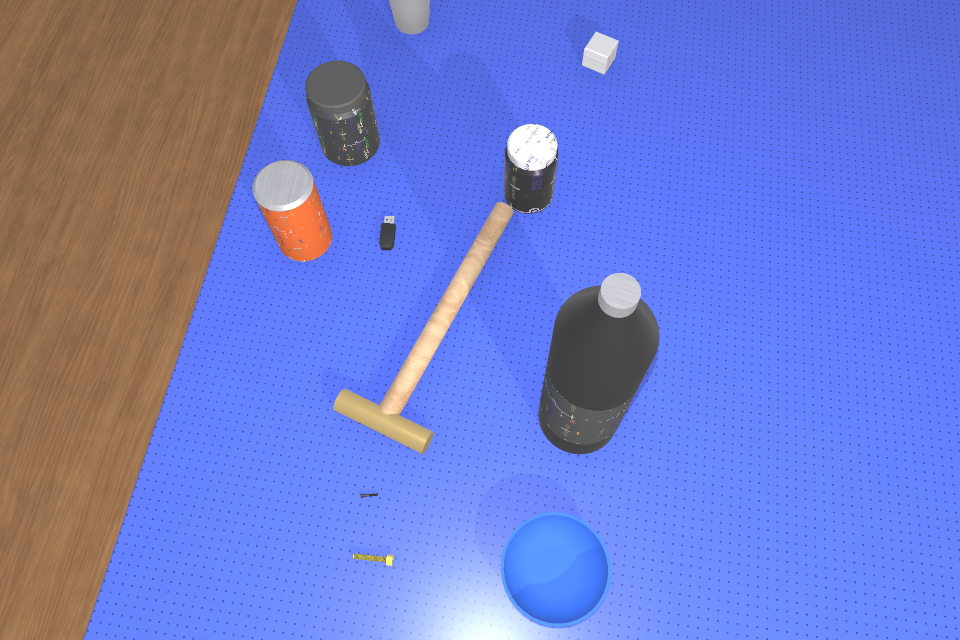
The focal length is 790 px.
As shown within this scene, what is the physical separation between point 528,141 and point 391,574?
491 millimetres

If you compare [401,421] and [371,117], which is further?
[371,117]

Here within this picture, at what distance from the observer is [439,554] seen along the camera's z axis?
81.1 cm

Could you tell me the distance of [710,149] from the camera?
101.3cm

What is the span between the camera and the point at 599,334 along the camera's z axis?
613 millimetres

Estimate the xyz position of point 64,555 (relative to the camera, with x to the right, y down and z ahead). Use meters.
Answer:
(-0.858, 0.486, 1.627)

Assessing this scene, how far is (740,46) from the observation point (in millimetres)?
1082

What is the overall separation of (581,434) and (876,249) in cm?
45.9

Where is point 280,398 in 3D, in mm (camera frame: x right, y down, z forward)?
(-223, 88, 881)

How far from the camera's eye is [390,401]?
852mm

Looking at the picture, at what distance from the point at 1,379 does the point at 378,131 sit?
1291 mm

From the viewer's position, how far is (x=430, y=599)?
79.3 cm

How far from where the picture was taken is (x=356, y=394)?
2.827 ft

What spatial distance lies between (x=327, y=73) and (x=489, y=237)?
0.882 feet

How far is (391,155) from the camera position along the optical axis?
1.014m

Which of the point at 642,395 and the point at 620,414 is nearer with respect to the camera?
the point at 620,414

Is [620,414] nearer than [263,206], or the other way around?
[620,414]
